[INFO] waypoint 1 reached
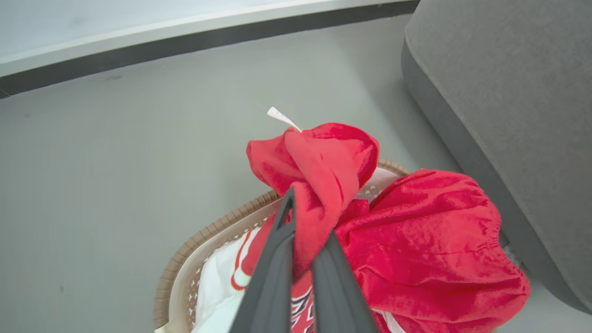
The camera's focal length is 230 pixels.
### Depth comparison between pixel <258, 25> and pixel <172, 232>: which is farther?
pixel <258, 25>

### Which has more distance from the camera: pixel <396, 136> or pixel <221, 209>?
pixel <396, 136>

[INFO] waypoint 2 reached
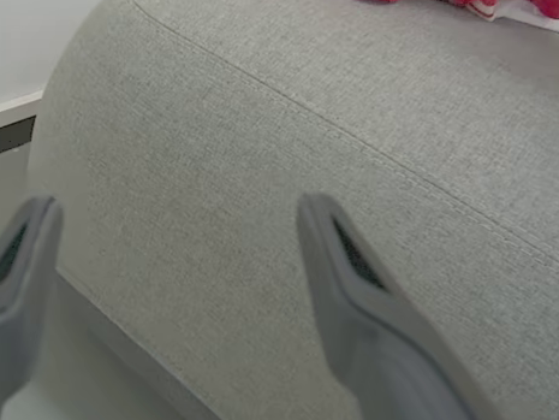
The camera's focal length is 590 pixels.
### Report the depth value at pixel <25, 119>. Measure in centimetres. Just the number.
68.0

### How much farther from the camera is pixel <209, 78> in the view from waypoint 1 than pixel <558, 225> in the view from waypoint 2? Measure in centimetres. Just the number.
12.2

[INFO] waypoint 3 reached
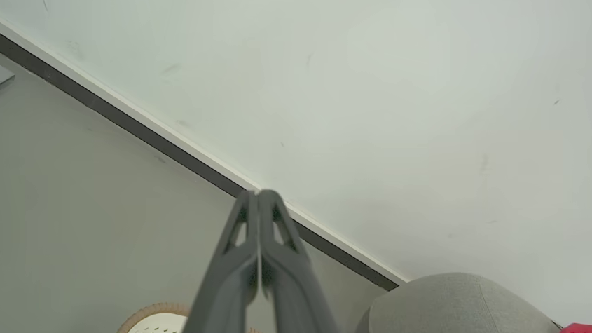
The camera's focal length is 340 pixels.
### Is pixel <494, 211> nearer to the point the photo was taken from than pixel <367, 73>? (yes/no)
No

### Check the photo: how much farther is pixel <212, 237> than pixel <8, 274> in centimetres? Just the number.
30.0

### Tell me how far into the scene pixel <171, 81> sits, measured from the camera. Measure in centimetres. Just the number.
66.6

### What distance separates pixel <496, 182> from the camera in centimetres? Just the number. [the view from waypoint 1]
33.3

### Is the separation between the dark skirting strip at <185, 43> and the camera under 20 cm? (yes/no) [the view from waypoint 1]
No

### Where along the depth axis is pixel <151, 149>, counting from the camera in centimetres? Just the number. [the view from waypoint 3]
74.9

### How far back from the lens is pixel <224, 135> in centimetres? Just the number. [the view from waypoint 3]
73.7

